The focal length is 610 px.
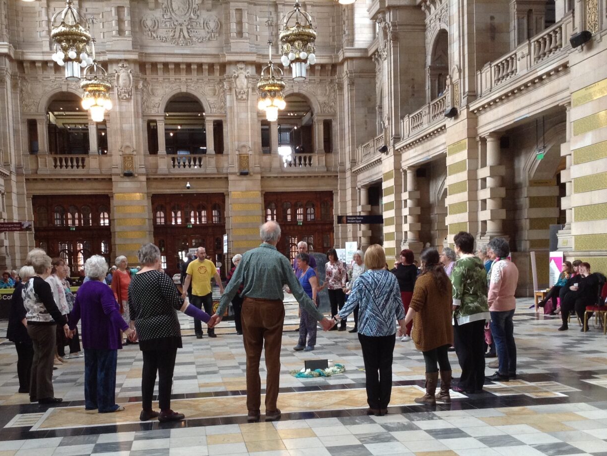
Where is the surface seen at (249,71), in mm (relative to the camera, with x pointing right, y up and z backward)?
(-2371, 6868, -26941)

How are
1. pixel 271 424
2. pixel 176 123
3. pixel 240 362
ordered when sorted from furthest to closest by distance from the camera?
pixel 176 123 > pixel 240 362 > pixel 271 424

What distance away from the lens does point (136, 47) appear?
2654 cm

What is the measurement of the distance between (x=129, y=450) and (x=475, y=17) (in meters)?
14.6

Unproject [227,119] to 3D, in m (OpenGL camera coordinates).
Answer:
(-3.40, 4.82, -27.29)

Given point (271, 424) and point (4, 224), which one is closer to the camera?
point (271, 424)

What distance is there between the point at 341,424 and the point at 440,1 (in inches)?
681

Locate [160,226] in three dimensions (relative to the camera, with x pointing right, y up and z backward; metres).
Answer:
(-6.51, 0.07, -27.90)

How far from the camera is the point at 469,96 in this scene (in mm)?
16180

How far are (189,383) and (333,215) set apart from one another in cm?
2193

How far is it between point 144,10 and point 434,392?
24980 mm

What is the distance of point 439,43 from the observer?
69.0ft

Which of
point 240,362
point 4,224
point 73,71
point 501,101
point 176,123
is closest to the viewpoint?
point 240,362

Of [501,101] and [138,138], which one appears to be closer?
[501,101]

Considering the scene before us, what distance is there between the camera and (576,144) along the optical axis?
11.8 meters

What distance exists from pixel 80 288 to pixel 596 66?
379 inches

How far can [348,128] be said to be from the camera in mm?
27308

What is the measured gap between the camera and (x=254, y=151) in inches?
1079

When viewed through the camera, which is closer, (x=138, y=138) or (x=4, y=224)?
(x=4, y=224)

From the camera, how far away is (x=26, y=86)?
26327 millimetres

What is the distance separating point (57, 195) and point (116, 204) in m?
2.97

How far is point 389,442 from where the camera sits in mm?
4879

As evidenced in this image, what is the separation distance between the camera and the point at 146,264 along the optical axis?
573 cm
